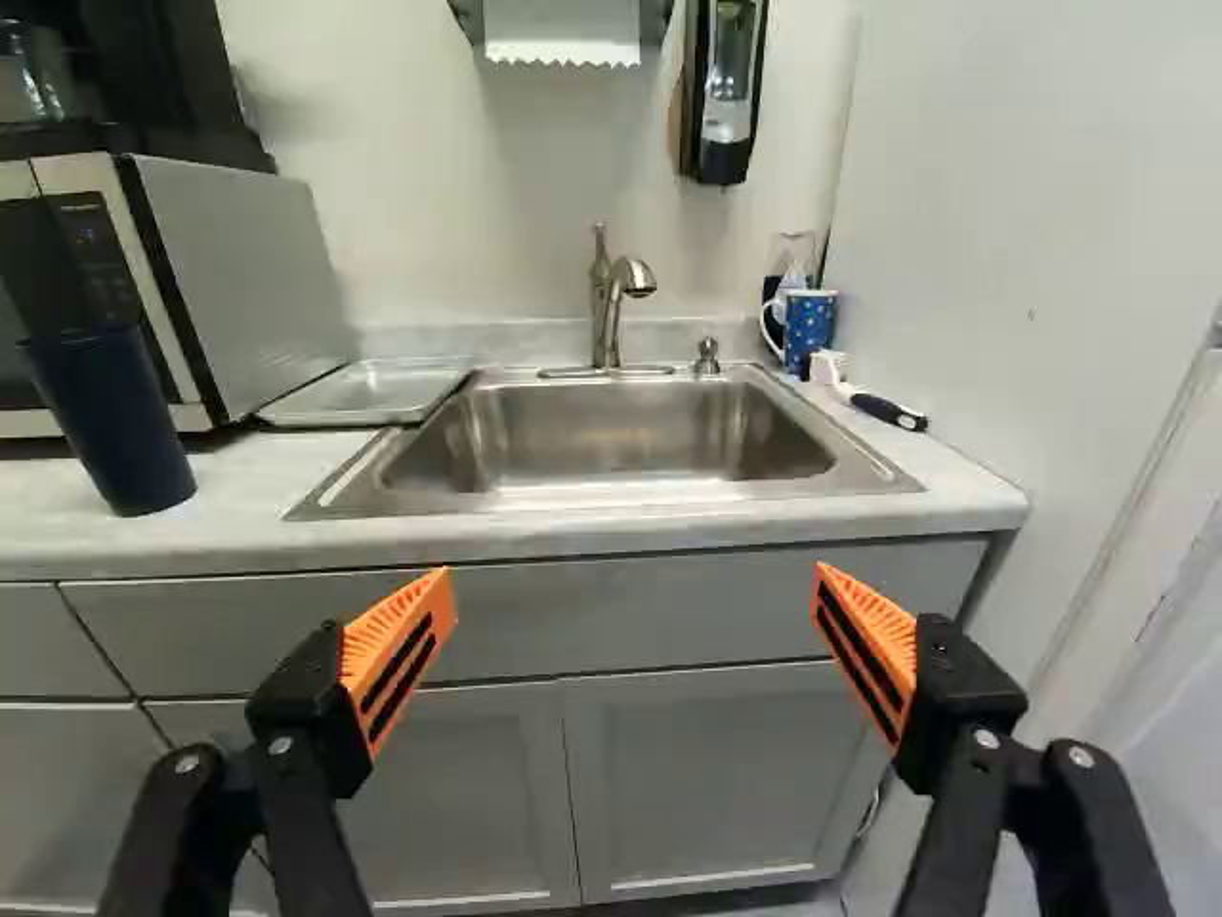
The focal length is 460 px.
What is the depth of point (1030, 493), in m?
0.449
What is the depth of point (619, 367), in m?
0.867
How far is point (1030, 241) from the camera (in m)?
0.438
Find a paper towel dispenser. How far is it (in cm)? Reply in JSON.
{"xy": [728, 29], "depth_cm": 66.6}
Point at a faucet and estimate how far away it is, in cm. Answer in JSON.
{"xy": [634, 276], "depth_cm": 62.4}
